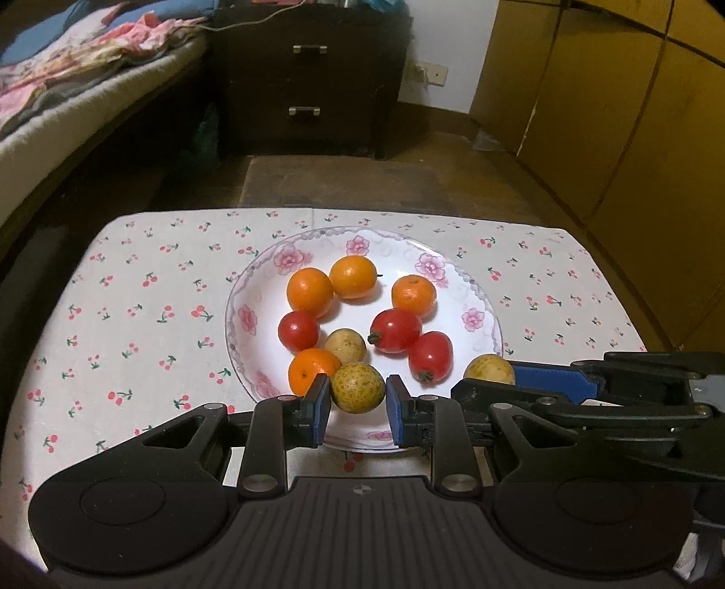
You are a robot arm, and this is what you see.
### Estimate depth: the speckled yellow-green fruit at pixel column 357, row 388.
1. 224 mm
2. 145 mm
2

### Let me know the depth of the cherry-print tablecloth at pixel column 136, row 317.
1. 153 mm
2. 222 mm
2

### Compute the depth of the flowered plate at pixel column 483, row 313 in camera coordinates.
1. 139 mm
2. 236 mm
2

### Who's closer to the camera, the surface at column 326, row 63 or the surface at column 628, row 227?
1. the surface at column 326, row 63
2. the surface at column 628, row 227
2

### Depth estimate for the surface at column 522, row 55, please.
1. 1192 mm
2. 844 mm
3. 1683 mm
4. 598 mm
2

